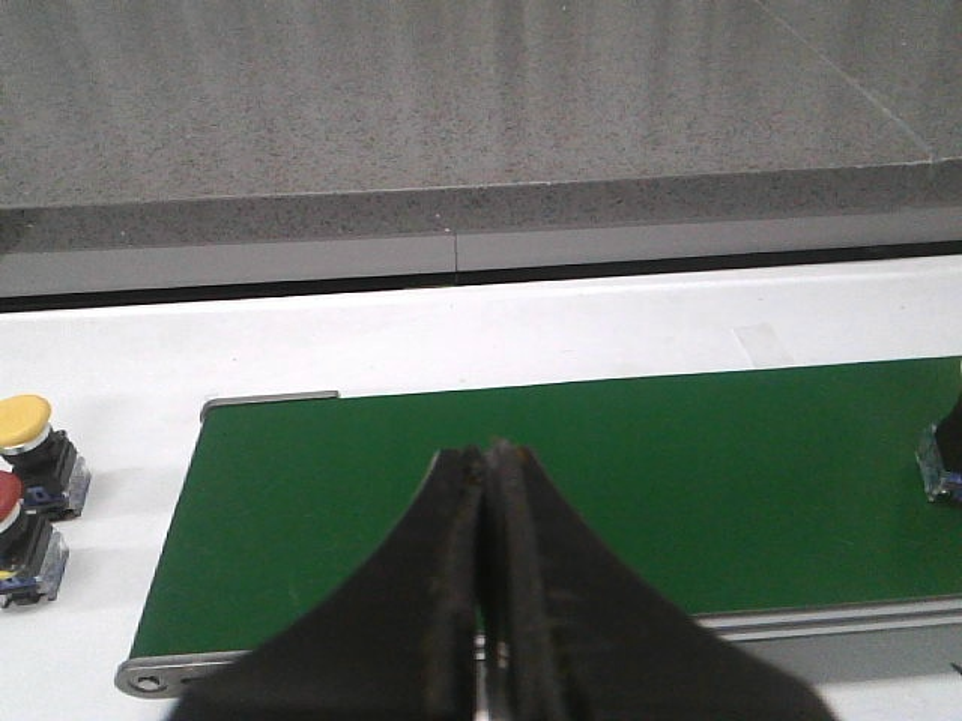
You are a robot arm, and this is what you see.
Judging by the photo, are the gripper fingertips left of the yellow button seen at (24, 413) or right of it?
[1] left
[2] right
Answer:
2
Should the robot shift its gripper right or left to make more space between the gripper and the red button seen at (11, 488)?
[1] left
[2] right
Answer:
2
